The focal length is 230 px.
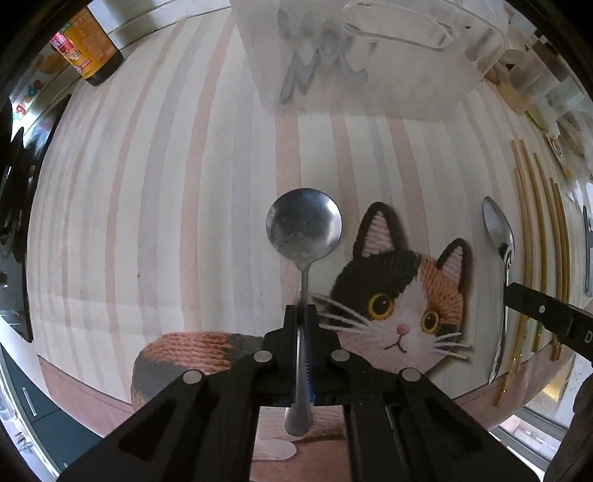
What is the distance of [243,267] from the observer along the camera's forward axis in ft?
0.392

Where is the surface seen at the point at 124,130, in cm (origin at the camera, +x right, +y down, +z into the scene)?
(-15.4, -10.7, 13.2)

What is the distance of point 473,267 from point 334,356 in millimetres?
112

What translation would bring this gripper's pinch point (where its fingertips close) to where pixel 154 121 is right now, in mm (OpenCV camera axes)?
(-116, -139, 0)

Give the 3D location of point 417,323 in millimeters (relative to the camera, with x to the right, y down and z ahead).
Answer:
(69, 41, 115)

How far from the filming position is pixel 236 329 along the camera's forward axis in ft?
0.384

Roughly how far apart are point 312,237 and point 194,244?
0.223 feet

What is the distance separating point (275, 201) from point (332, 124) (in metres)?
0.063

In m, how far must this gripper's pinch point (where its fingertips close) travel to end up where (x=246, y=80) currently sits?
0.168

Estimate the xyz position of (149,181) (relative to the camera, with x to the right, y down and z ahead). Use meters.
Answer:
(-0.104, -0.049, 0.126)

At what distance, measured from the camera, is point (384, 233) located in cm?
12.0

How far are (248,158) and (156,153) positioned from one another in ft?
0.241

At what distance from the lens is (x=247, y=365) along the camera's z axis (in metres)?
0.072

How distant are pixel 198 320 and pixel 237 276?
3.6cm

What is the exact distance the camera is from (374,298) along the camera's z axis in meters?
0.118

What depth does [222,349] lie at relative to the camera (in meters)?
0.112

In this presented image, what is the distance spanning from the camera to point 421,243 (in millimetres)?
119

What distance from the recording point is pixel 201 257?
0.121m

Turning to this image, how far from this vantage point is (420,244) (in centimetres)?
11.9

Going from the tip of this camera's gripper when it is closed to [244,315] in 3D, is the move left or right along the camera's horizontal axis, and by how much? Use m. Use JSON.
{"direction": "left", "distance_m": 0.030}

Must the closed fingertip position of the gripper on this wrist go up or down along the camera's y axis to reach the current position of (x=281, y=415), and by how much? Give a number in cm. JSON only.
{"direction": "down", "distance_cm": 6.4}
